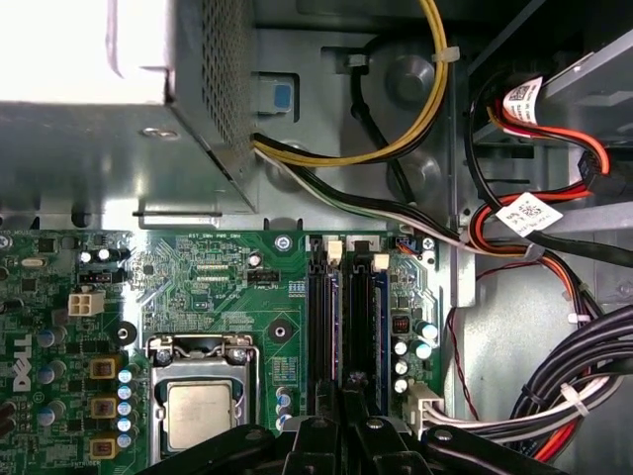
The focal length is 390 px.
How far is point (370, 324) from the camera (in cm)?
18.4
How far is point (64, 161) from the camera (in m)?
0.085
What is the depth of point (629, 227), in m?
0.102
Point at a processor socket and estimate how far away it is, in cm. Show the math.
Location: (199, 410)
Edge pixels: (165, 416), (232, 413)
Size in the image = sqrt((232 - 165)**2 + (416 - 413)**2) = 67 px
True size ~ 3.1 cm
Distance = focal length * true size / size in the image = 390 * 3.1 / 67 = 18.0 cm
